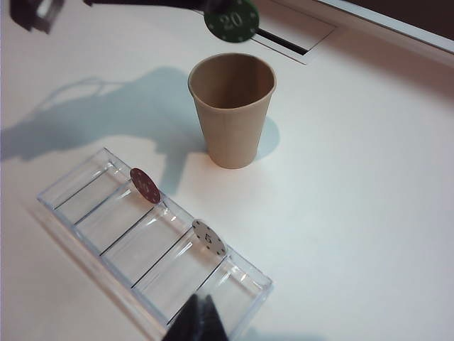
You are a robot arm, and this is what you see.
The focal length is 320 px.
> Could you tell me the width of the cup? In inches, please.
Somewhere near 2.6 in.
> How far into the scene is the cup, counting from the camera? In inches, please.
10.2 in, roughly.
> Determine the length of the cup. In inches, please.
My estimate is 4.2 in.
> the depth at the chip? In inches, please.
Around 8.7 in.
